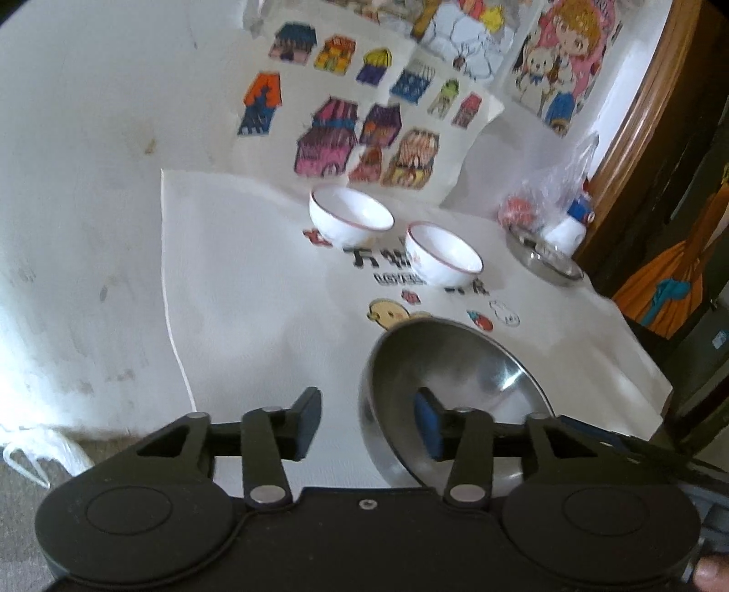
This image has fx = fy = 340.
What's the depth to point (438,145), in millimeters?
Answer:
approximately 473 mm
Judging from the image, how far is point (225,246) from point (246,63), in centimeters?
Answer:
approximately 21.0 cm
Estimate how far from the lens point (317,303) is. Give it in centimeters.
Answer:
approximately 25.6 cm
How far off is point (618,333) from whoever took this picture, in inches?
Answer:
approximately 19.6 in
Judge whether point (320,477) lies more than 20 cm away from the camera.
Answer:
no
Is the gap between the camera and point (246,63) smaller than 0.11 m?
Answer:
no
